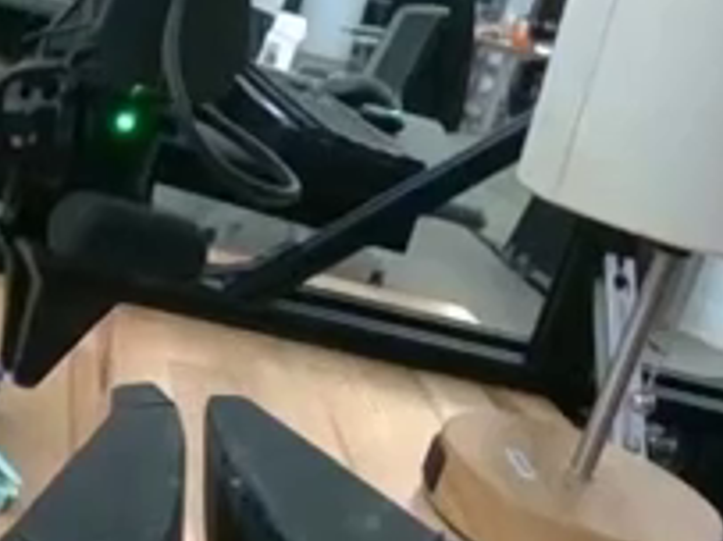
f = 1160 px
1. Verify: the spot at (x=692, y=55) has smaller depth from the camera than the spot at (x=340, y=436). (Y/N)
Y
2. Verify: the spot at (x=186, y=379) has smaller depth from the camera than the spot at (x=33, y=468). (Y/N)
N
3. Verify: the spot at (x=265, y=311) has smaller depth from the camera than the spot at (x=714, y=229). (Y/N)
N
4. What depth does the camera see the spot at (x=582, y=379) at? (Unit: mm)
832 millimetres
